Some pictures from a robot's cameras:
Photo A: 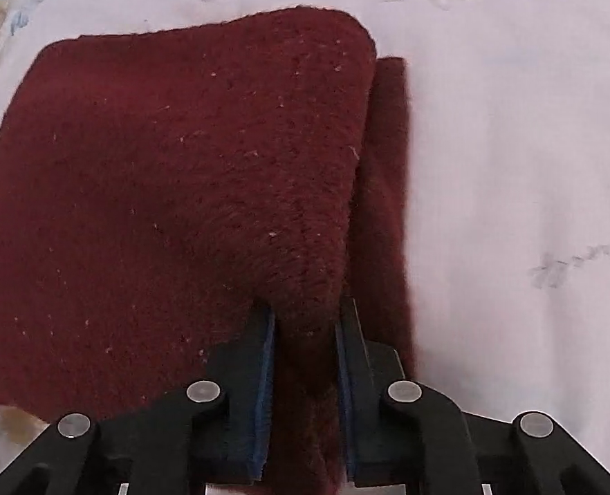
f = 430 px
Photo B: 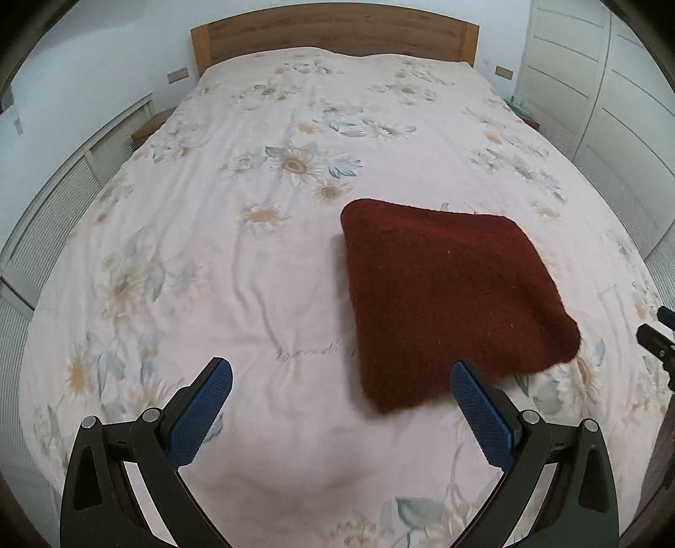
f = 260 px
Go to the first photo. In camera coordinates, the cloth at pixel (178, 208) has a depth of 15.5 cm.
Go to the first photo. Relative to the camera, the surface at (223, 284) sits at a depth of 14.7 cm.
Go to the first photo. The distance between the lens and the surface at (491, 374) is 18.6 cm.
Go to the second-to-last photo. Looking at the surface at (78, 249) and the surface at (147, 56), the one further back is the surface at (147, 56).
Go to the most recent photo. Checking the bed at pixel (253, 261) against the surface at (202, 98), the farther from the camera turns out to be the surface at (202, 98).
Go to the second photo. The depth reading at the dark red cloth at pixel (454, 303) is 22.3 cm.
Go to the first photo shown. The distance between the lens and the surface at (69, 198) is 17.8 cm.
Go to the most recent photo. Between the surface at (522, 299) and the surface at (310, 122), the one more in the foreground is the surface at (522, 299).
